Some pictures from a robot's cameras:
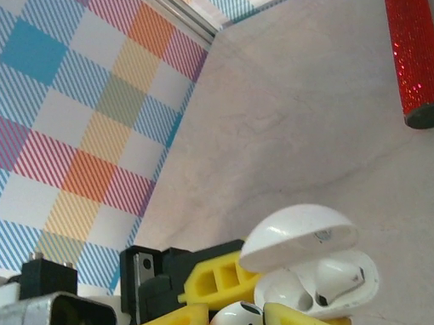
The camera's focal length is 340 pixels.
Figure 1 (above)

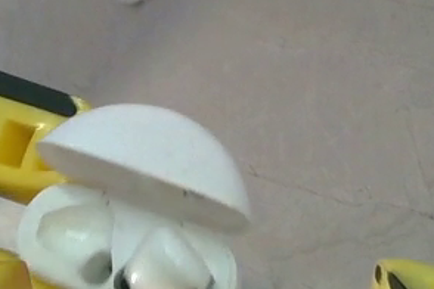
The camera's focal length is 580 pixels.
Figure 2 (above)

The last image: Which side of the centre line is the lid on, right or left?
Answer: Left.
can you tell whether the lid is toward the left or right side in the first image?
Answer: Right.
